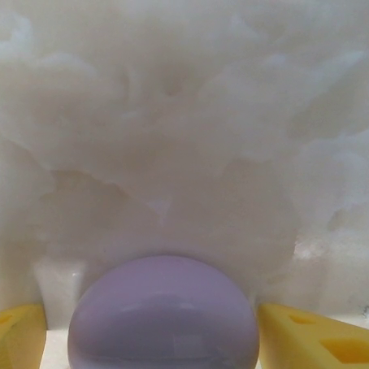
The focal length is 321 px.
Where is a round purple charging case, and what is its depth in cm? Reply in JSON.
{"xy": [163, 325], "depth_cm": 7.3}
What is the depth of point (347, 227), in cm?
8.5
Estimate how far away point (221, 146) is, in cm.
7.5
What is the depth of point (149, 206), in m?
0.081
